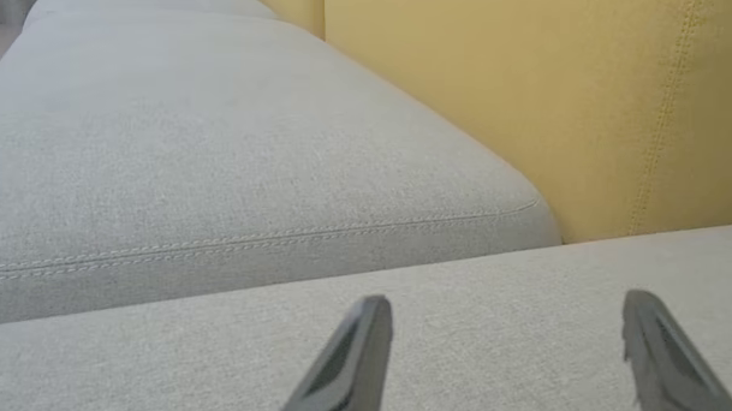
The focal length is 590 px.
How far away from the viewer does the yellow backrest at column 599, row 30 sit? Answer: 56.9 cm
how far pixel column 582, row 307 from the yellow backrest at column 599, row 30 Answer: 37.3 cm
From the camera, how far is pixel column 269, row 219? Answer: 49.1 cm
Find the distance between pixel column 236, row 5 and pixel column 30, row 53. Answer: 86.7 cm
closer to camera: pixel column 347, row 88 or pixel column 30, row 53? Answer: Pixel column 347, row 88
